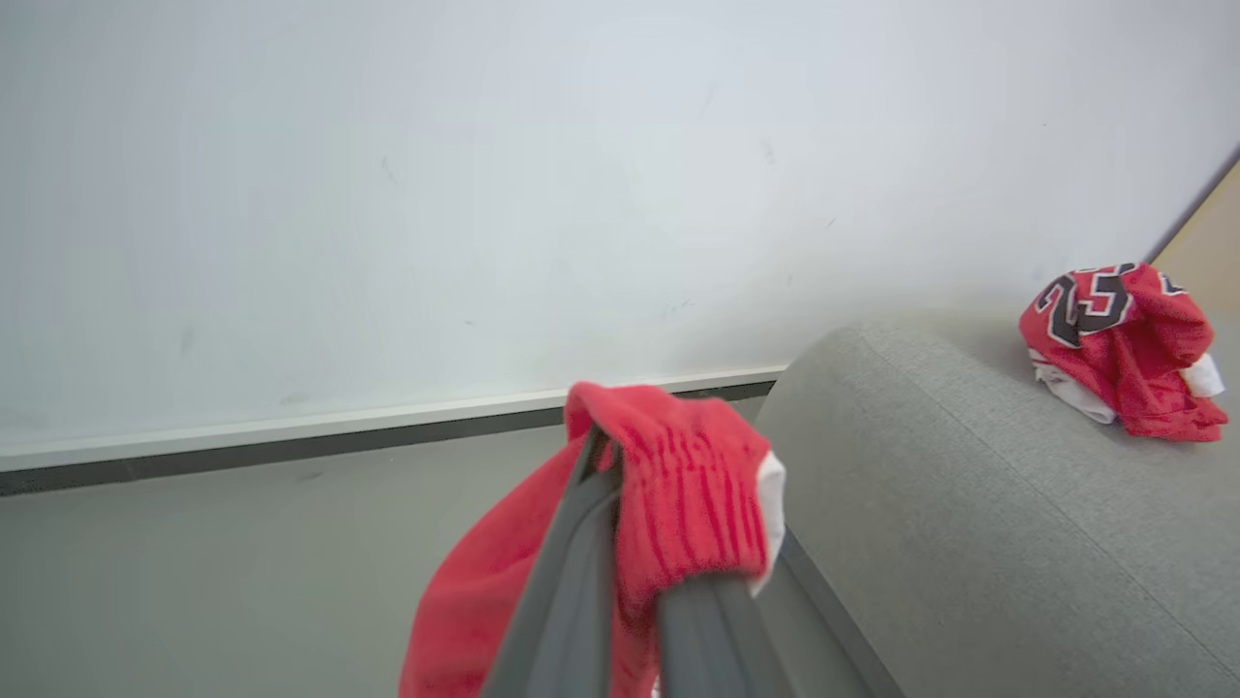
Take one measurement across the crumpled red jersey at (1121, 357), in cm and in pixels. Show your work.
Actual size ≈ 13.9 cm
Edges: (1108, 265), (1132, 435)
Size in the image = √((1132 − 1108)² + (435 − 265)²) = 172 px
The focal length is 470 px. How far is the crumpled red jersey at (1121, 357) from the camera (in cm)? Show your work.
Distance from the camera = focal length × actual size / size in the image = 470 × 13.9 / 172 = 38.0 cm
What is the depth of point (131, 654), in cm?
40.7
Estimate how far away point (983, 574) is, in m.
0.364
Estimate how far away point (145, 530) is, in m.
0.493
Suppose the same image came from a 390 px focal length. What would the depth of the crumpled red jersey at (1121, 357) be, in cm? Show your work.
Distance from the camera = focal length × actual size / size in the image = 390 × 13.9 / 172 = 31.5 cm
